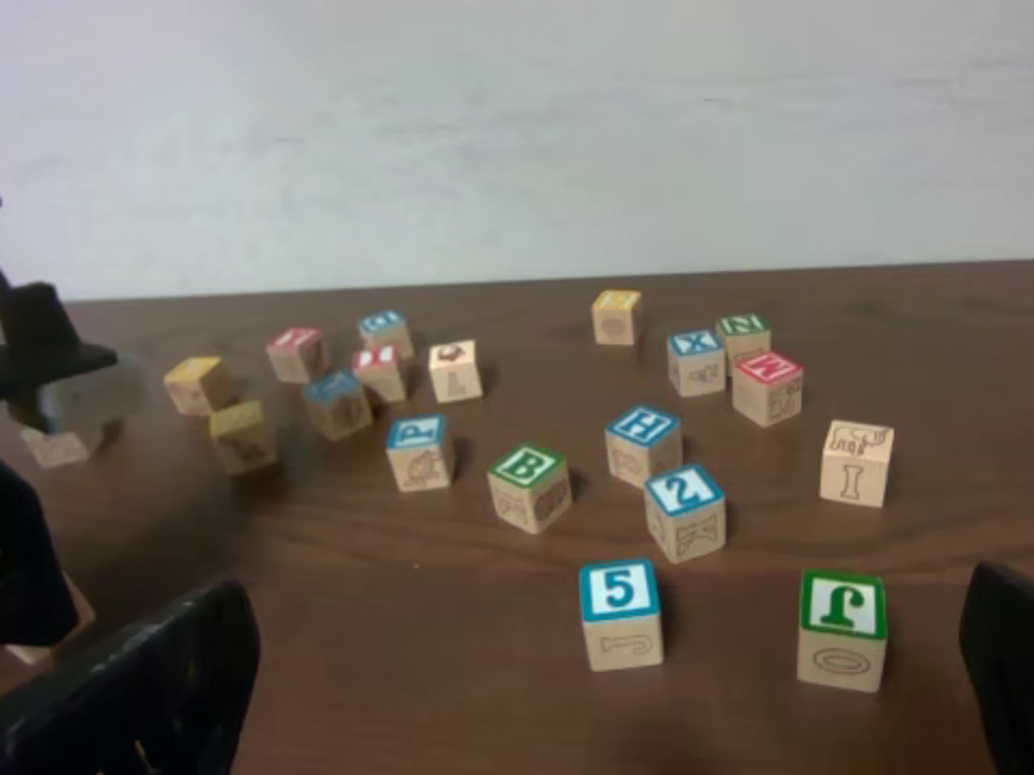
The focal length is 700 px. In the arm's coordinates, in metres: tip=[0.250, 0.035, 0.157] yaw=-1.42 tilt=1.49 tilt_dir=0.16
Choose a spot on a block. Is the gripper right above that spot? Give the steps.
Block: pixel (843, 627)
Spot straight below the gripper: below the picture
Offset right in the picture ≈ 0.074 m
Offset up in the picture ≈ 0.111 m
Picture right, in the arm's axes = (cos(yaw), sin(yaw)) = (cos(-1.42), sin(-1.42)) = (0.150, -0.989)
Picture up, in the arm's axes = (-sin(yaw), cos(yaw)) = (0.989, 0.150)
Move = offset right * picture right + offset up * picture up = 0.074 * (0.150, -0.989) + 0.111 * (0.989, 0.150) = (0.121, -0.057) m
Goal = tip + move = (0.250, 0.035) + (0.121, -0.057) = (0.371, -0.022) m
Length of the move = sqrt(0.121^2 + (-0.057)^2) = 0.134 m
Lined up (within 0.02 m)? 0.134 >= 0.02, so no
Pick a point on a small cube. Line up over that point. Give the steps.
Small cube: pixel (856, 453)
Spot straight below the gripper: below the picture
Offset right in the picture ≈ 0.108 m
Offset up in the picture ≈ 0.208 m
Picture right, in the arm's axes = (cos(yaw), sin(yaw)) = (cos(-1.42), sin(-1.42)) = (0.150, -0.989)
Picture up, in the arm's axes = (-sin(yaw), cos(yaw)) = (0.989, 0.150)
Move = offset right * picture right + offset up * picture up = 0.108 * (0.150, -0.989) + 0.208 * (0.989, 0.150) = (0.222, -0.076) m
Goal = tip + move = (0.250, 0.035) + (0.222, -0.076) = (0.472, -0.041) m
Length of the move = sqrt(0.222^2 + (-0.076)^2) = 0.235 m
Lined up already (within 0.02 m)? 0.235 >= 0.02, so no
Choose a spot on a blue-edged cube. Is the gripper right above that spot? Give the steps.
Blue-edged cube: pixel (647, 431)
Spot straight below the gripper: below the picture
Offset right in the picture ≈ 0.011 m
Offset up in the picture ≈ 0.239 m
Picture right, in the arm's axes = (cos(yaw), sin(yaw)) = (cos(-1.42), sin(-1.42)) = (0.150, -0.989)
Picture up, in the arm's axes = (-sin(yaw), cos(yaw)) = (0.989, 0.150)
Move = offset right * picture right + offset up * picture up = 0.011 * (0.150, -0.989) + 0.239 * (0.989, 0.150) = (0.238, 0.025) m
Goal = tip + move = (0.250, 0.035) + (0.238, 0.025) = (0.488, 0.060) m
Length of the move = sqrt(0.238^2 + 0.025^2) = 0.239 m
Lined up (within 0.02 m)? 0.239 >= 0.02, so no
